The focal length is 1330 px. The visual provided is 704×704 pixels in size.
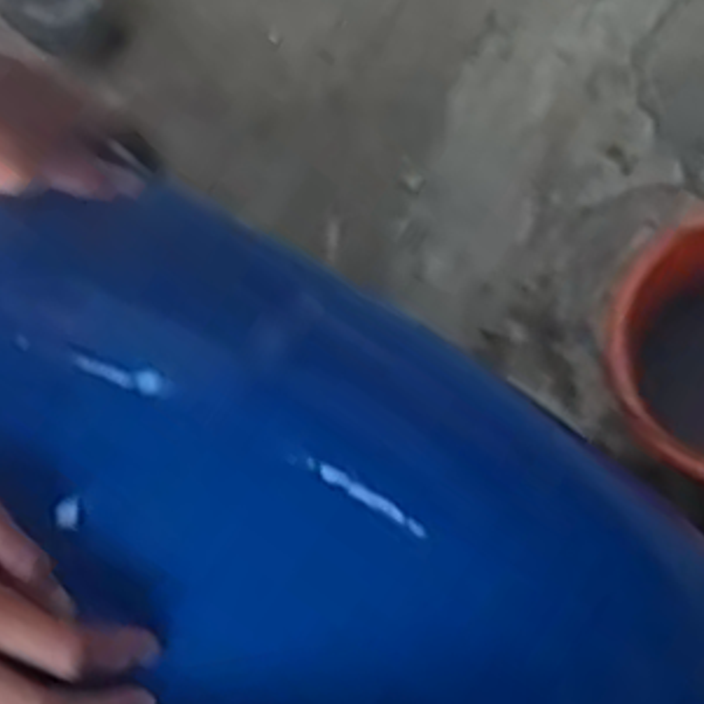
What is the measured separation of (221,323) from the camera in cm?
70.1

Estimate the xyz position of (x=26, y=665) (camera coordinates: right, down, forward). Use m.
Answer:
(-0.125, 0.122, 0.528)

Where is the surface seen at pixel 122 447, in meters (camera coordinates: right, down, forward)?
(-0.119, 0.050, 0.711)

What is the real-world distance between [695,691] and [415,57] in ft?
2.527

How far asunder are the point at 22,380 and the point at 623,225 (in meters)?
0.711

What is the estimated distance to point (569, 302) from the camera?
4.138ft

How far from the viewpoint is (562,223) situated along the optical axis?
4.227 feet

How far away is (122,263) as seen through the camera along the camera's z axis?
2.306ft

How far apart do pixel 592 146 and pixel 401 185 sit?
19.4 cm

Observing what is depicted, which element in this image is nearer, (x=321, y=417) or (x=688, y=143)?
(x=321, y=417)

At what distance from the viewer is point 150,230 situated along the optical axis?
2.312 feet

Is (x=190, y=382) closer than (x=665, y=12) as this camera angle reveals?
Yes

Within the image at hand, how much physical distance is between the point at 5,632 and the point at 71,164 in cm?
23.3

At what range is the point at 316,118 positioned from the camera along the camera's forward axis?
1.351 m

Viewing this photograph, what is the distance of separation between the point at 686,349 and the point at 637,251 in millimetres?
108

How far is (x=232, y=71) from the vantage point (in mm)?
1355

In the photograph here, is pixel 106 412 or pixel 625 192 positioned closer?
pixel 106 412

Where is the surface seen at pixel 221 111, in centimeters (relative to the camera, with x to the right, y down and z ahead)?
(-12.9, -23.9, 135.0)

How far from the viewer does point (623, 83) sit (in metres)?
1.333

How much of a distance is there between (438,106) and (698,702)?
0.709 meters

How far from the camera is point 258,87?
1353 millimetres
